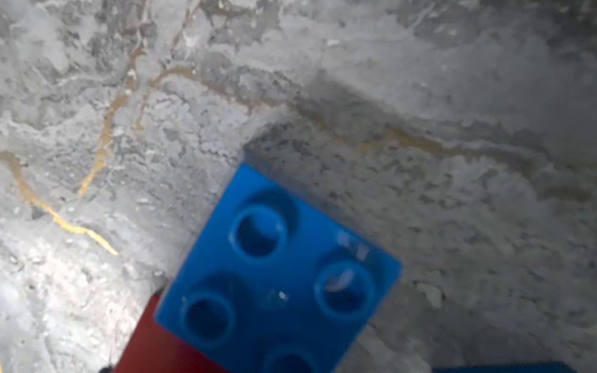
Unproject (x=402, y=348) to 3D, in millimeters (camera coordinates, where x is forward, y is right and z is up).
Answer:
(118, 25, -39)

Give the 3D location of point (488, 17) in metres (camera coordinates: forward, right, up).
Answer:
(0.108, 0.043, 0.038)

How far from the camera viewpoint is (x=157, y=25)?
0.319ft

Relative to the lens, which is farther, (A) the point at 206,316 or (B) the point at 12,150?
(B) the point at 12,150

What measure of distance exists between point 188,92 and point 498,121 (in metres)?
0.077

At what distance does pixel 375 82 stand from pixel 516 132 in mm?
35

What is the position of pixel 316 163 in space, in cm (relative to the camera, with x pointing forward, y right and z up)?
(10.8, 0.3, 0.6)

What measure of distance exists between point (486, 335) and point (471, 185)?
37 mm

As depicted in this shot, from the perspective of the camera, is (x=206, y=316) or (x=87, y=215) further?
(x=87, y=215)

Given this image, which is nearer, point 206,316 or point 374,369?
point 206,316

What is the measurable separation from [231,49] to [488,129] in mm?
66

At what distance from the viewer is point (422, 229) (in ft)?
0.373

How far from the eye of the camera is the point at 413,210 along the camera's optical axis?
0.370ft

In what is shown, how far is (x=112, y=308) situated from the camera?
106mm

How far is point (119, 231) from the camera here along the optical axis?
0.338 feet

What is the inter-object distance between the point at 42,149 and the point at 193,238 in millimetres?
48

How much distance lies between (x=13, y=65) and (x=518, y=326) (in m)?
0.147

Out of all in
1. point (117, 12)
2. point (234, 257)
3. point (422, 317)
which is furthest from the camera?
point (422, 317)

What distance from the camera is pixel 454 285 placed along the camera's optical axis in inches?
4.60

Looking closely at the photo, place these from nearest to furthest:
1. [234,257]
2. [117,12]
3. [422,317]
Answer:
1. [234,257]
2. [117,12]
3. [422,317]

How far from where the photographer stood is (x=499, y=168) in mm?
114

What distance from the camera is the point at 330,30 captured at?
103 mm

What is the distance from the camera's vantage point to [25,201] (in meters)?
0.098
